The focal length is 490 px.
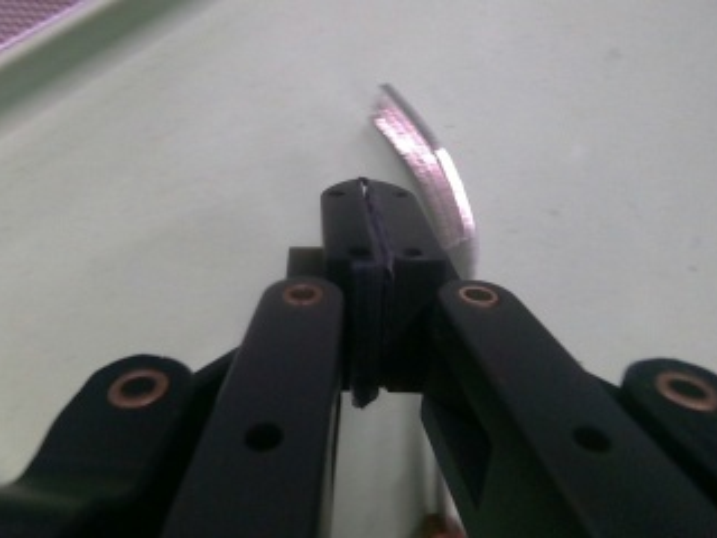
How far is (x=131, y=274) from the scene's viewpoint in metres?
0.111

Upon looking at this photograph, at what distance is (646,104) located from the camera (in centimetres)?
16.1

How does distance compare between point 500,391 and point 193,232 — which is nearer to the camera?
point 500,391

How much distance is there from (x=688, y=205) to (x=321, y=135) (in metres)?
0.120

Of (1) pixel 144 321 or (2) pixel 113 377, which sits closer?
(2) pixel 113 377

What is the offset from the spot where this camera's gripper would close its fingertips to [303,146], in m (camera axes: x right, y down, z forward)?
(-0.013, -0.027, 0.019)

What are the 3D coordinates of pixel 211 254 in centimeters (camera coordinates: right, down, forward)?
(-3.6, -0.4, 11.7)

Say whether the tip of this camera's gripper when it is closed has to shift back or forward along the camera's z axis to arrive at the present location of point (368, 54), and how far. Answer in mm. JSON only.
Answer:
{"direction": "forward", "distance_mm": 28}

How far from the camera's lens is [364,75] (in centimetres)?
13.5

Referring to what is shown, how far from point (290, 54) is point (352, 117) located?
0.024 m

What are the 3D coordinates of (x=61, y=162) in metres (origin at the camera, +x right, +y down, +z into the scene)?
(-0.070, -0.025, 0.109)

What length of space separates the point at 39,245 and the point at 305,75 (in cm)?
7.8

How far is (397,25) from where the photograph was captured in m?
0.140

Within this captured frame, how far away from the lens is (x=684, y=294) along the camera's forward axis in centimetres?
15.5

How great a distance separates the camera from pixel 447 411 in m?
0.082

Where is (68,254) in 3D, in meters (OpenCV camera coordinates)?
(-0.067, -0.003, 0.107)

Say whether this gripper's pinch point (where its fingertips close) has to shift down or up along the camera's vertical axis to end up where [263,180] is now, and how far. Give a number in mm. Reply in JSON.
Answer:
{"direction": "up", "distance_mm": 18}

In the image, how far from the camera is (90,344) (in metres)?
0.106

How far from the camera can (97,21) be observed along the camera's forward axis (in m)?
0.110

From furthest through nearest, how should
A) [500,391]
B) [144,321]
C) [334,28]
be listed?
[334,28] → [144,321] → [500,391]

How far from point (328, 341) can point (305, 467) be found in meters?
0.022

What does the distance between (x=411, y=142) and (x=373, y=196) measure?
3.8cm

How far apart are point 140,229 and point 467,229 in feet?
0.280

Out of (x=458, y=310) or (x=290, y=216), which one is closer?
(x=458, y=310)

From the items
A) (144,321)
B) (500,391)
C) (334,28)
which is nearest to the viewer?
(500,391)

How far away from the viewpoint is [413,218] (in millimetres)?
98

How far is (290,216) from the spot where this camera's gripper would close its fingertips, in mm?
24
